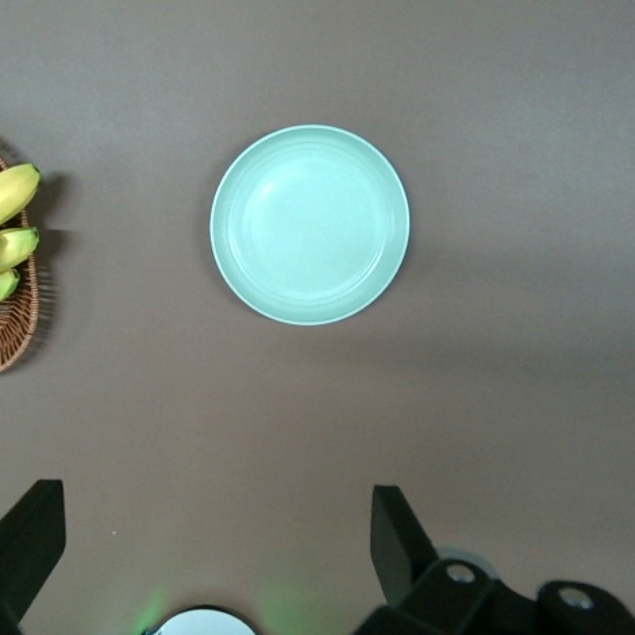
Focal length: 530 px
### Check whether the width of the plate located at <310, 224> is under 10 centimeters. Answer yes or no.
no

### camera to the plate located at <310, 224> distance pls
The estimated depth of the plate located at <310, 224> from the camera is 55 centimeters.

